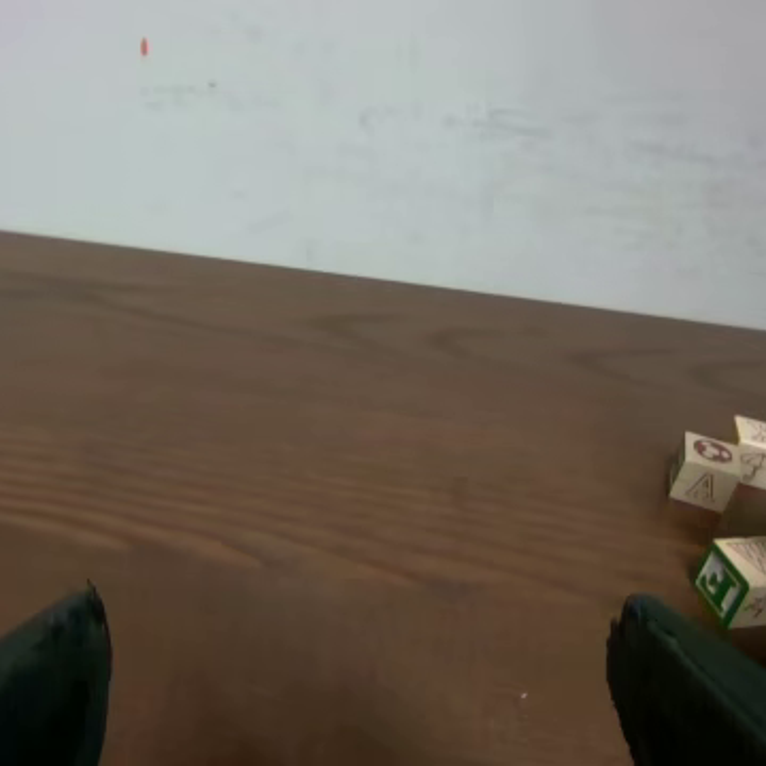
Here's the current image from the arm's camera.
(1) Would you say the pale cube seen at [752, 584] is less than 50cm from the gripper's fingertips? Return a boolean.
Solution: true
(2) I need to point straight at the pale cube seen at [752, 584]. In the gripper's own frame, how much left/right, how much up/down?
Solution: right by 17.2cm and down by 14.0cm
